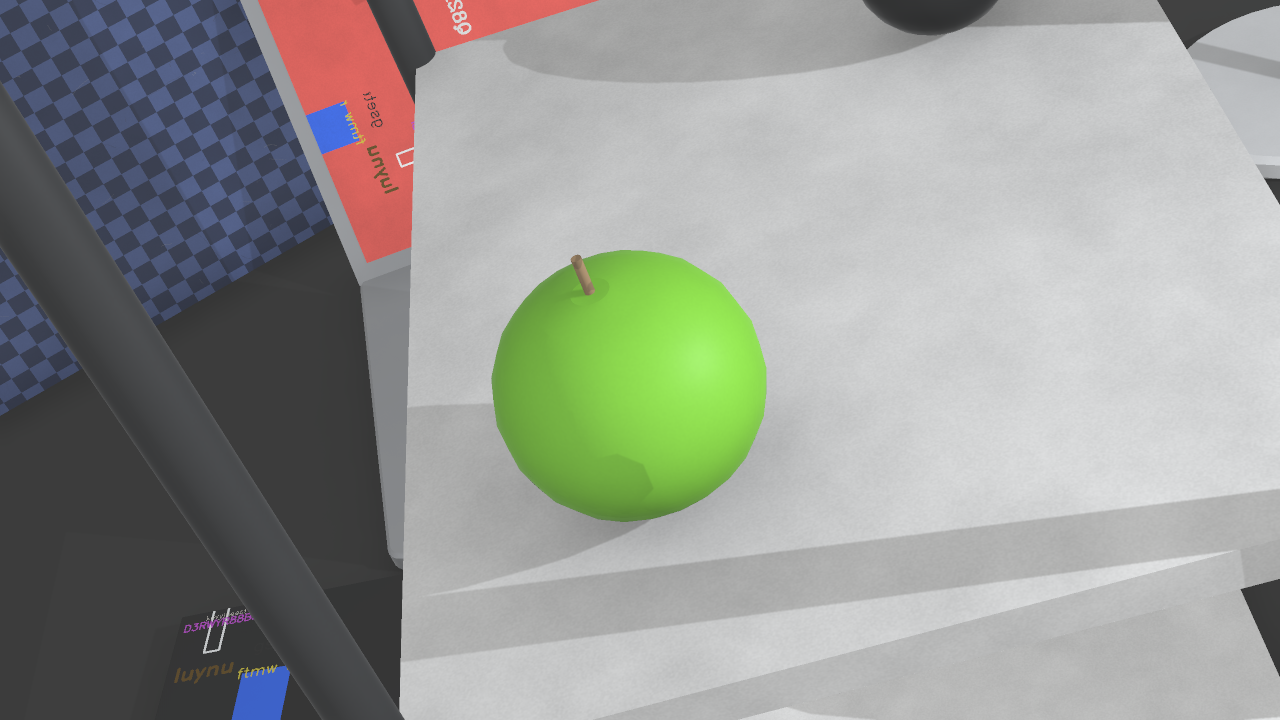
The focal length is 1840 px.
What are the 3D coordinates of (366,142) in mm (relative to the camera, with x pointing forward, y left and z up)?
(1021, 152, 121)

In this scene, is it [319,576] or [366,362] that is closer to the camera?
[319,576]

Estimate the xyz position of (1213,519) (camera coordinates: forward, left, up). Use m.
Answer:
(0.396, -0.124, -0.034)

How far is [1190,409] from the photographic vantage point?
421 millimetres

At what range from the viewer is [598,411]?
16.05 inches

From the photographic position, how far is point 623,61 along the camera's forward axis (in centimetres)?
60.7

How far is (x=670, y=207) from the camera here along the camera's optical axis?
1.769 feet

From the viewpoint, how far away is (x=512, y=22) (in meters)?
1.007

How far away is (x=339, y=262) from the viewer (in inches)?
42.76

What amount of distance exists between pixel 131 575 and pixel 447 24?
0.339 m

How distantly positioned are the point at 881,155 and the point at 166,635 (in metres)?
0.511

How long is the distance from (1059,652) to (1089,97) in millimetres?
274

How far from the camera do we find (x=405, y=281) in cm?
103.0

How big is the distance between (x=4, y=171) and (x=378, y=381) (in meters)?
0.676

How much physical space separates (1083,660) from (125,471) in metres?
0.540

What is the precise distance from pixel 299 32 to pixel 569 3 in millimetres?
148

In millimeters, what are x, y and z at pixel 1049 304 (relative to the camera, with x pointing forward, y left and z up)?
(461, -103, 14)

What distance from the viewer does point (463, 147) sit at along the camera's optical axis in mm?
598

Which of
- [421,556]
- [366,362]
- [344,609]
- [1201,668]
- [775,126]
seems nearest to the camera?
[421,556]

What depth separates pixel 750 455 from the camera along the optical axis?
45.3cm

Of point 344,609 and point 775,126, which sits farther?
point 344,609

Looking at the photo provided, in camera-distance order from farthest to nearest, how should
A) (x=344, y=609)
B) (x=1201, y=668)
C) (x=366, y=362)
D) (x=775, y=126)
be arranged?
(x=366, y=362), (x=344, y=609), (x=1201, y=668), (x=775, y=126)
